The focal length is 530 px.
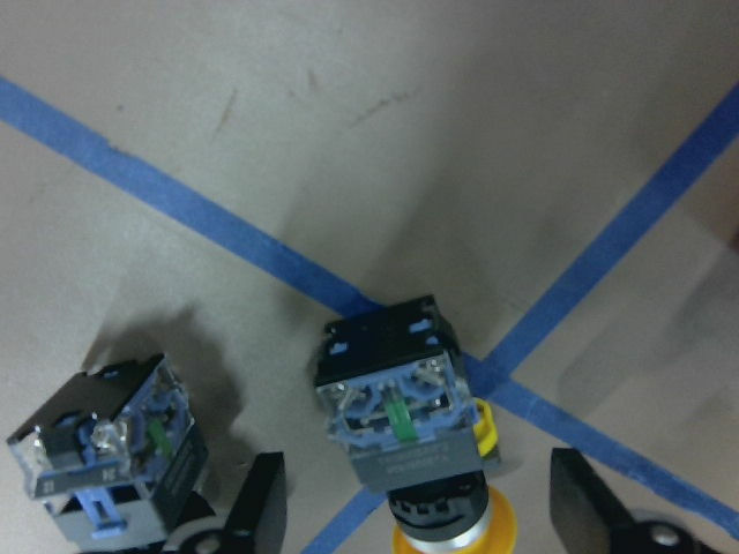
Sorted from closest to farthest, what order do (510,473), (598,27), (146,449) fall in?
(598,27)
(146,449)
(510,473)

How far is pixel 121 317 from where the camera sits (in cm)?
15.4

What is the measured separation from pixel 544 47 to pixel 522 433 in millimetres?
116

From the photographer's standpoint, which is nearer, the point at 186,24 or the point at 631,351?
the point at 186,24

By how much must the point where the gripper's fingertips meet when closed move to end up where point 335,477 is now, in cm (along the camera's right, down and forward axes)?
(-2.5, 1.1, 2.3)

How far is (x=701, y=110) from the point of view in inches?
4.97

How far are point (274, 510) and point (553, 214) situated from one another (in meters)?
0.105

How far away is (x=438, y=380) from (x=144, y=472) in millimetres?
80

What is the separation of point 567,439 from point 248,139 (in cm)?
13.5

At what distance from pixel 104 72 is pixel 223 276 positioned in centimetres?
5.7

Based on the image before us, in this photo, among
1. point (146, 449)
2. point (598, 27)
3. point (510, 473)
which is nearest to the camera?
point (598, 27)

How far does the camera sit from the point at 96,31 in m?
0.119

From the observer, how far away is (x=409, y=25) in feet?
0.388

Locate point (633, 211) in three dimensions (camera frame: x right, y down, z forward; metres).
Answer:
(0.067, -0.017, 0.138)

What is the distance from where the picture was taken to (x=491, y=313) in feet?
0.500

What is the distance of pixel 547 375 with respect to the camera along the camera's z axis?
0.163m

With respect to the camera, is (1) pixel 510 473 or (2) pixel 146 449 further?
(1) pixel 510 473

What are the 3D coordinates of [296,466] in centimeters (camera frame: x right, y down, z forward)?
(-2.7, 6.5, 18.1)

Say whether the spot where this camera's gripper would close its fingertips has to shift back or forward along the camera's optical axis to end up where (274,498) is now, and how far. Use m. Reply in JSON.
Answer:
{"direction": "back", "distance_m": 0.024}

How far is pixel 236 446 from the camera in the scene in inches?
6.96

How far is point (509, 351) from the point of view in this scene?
0.521 feet

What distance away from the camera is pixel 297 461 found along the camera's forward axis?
0.180 m

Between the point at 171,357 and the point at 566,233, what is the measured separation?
119 mm

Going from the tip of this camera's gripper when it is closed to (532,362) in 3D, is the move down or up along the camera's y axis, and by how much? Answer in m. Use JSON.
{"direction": "up", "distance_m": 0.032}

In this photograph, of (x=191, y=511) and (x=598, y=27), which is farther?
(x=191, y=511)

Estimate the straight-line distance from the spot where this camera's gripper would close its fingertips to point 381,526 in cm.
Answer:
4.9

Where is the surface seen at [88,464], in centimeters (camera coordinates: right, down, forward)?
(-7.2, 4.8, 13.4)
